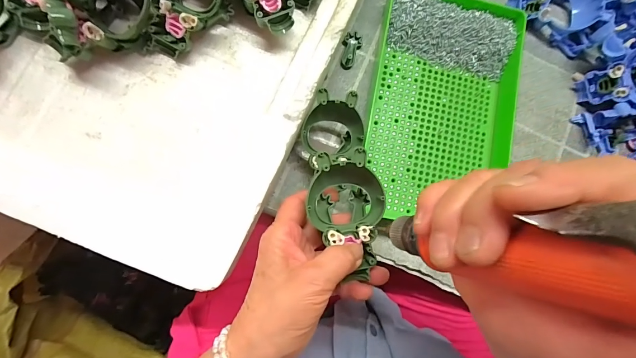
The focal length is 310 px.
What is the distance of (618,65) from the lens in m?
0.33

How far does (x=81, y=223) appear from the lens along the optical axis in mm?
241

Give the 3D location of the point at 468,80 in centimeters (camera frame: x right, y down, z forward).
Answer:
(16.6, -10.9, 34.4)

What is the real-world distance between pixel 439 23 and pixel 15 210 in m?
0.41

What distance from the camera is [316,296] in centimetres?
20.4

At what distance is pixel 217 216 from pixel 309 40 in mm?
177

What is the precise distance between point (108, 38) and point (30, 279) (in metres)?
0.70

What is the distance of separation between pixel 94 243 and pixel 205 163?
10.1 centimetres

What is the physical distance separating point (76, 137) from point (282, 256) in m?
0.21

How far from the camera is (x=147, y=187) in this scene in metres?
0.27

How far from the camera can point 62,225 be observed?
236 mm

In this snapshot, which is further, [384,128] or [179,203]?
[384,128]

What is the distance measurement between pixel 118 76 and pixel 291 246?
22.3cm

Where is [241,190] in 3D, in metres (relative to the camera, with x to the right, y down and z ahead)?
(-0.064, 0.010, 0.262)

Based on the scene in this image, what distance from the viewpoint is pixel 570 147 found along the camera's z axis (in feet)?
1.17

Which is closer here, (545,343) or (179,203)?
(545,343)

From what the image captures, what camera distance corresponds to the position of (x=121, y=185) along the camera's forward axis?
264 millimetres

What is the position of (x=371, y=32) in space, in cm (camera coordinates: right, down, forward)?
(5.9, -16.2, 34.5)

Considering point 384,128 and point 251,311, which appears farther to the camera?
point 384,128

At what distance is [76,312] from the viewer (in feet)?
1.97

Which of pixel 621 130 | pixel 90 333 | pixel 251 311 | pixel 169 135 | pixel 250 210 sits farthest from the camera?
pixel 90 333

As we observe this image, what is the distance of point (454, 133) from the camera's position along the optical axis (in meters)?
0.34

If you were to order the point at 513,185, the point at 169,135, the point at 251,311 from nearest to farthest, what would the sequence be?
the point at 513,185 < the point at 251,311 < the point at 169,135
